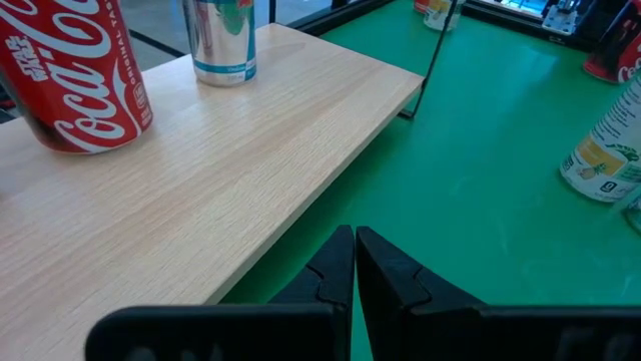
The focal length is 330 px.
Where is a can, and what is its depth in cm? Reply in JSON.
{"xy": [218, 19], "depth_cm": 24.0}
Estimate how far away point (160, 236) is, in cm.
16.4
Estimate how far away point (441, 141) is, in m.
0.346
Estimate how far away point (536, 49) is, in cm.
57.5
